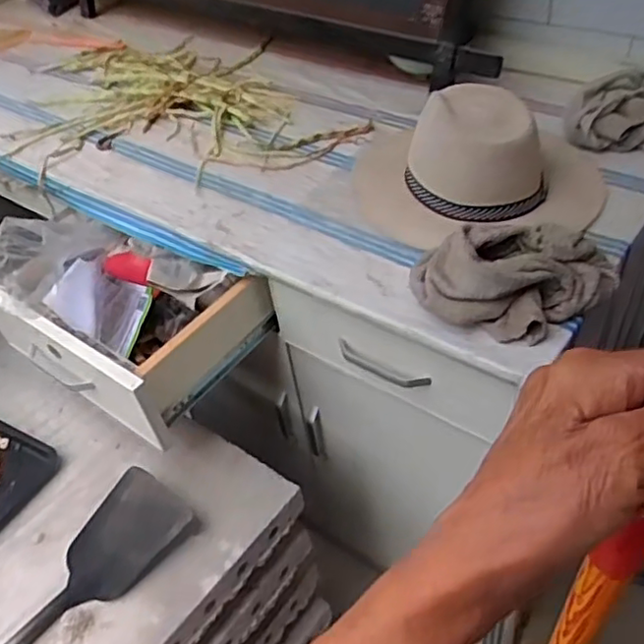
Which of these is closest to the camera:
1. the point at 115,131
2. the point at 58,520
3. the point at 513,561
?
the point at 513,561

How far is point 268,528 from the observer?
850mm

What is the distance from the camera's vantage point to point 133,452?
92.7 centimetres

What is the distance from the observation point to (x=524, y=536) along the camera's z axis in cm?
21.2

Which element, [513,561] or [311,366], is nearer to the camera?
[513,561]

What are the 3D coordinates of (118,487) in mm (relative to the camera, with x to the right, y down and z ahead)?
(-267, 217, 861)

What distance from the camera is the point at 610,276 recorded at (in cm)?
72.1

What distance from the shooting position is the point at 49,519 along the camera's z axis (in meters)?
0.880

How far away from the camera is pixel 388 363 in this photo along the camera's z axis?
2.666 feet

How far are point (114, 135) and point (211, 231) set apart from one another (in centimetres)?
36.6

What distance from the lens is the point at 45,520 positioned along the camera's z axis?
34.72 inches

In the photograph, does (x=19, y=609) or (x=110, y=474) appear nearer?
(x=19, y=609)

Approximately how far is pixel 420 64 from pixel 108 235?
0.572 m

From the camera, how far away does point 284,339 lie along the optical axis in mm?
949

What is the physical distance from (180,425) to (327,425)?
253 millimetres

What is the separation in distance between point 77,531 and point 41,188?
557 mm

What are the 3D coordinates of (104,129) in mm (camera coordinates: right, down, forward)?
(-376, -333, 1136)

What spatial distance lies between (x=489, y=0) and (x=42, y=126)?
78.8 centimetres

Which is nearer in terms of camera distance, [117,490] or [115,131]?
[117,490]

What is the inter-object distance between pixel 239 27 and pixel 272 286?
0.658 m

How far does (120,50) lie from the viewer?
1272 millimetres

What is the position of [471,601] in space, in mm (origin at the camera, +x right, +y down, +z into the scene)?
(49, 92, 215)

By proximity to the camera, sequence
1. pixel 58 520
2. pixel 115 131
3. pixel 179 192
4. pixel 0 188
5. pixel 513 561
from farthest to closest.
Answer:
pixel 0 188 > pixel 115 131 > pixel 179 192 > pixel 58 520 > pixel 513 561
